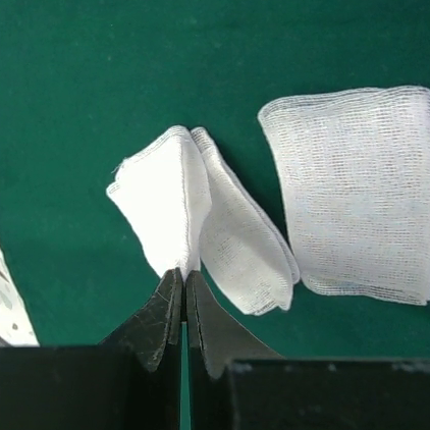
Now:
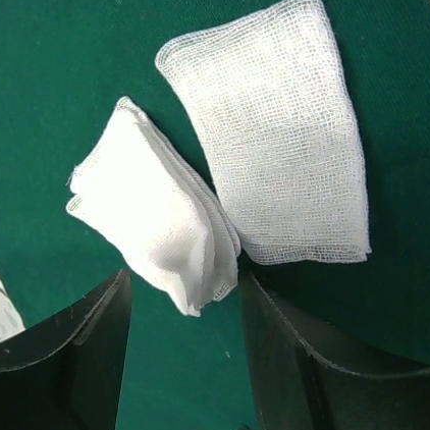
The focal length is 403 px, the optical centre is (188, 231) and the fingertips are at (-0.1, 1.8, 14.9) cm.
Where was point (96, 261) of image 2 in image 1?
[130, 264]
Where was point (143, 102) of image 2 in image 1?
[220, 136]
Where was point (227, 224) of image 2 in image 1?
[288, 256]
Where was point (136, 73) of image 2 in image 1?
[219, 110]
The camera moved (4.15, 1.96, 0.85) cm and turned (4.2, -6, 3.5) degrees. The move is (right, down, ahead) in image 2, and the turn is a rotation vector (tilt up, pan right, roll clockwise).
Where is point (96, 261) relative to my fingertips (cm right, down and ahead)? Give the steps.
Match in image 1: (130, 264)
Lens distortion: small
With the camera's turn undone = (130, 264) rotated by (-4.2, 6, -3.5) degrees = (175, 296)
Shift in x = 175 - 96 = 79 px
Pixels from centre = 175 - 188 = -13 px
Depth = (focal length * move right - pixels from centre * move ahead) / shift = (403 * 4.15 - (-13) * 0.85) / 79 = (1672.45 - (-11.05)) / 79 = 1683.5 / 79 = 21.3 cm
Right of the camera = (x - centre x) * depth / focal length = (96 - 188) * 21.3 / 403 = -4.9 cm
Down from the camera = (y - centre y) * depth / focal length = (261 - 231) * 21.3 / 403 = 1.6 cm
From the fingertips = (right, down, depth) - fingertips = (-4.9, 1.6, 21.3) - (-0.1, 1.8, 14.9) = (-4.8, -0.2, 6.4) cm
Would closing now pinch that exact spot? no
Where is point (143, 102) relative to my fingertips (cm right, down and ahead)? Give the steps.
Match in image 1: (220, 136)
Lens distortion: small
With the camera's turn undone = (220, 136) rotated by (-4.2, 6, -3.5) degrees = (257, 163)
Shift in x = 257 - 143 = 114 px
Pixels from centre = 257 - 188 = 69 px
Depth = (focal length * move right - pixels from centre * move ahead) / shift = (403 * 4.15 - 69 * 0.85) / 114 = (1672.45 - 58.65) / 114 = 1613.8 / 114 = 14.2 cm
Right of the camera = (x - centre x) * depth / focal length = (143 - 188) * 14.2 / 403 = -1.6 cm
Down from the camera = (y - centre y) * depth / focal length = (102 - 231) * 14.2 / 403 = -4.5 cm
From the fingertips = (right, down, depth) - fingertips = (-1.6, -4.5, 14.2) - (-0.1, 1.8, 14.9) = (-1.5, -6.3, -0.7) cm
Would closing now pinch that exact spot? no
